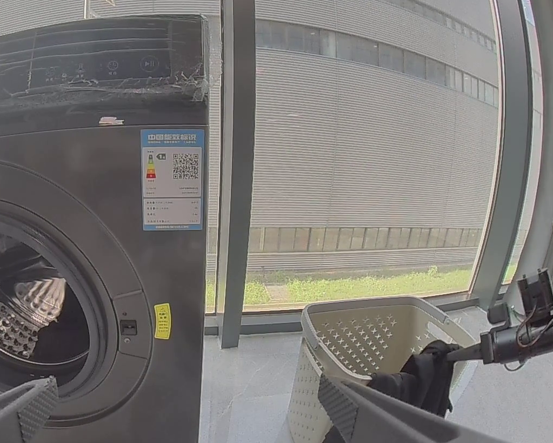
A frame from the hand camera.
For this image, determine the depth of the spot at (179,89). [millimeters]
~256 mm
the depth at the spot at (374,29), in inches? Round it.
~39 in
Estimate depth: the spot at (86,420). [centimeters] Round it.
~32 cm
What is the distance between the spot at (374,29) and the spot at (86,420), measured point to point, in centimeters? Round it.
~142 cm
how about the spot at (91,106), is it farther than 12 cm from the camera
Yes
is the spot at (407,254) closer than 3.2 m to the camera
Yes
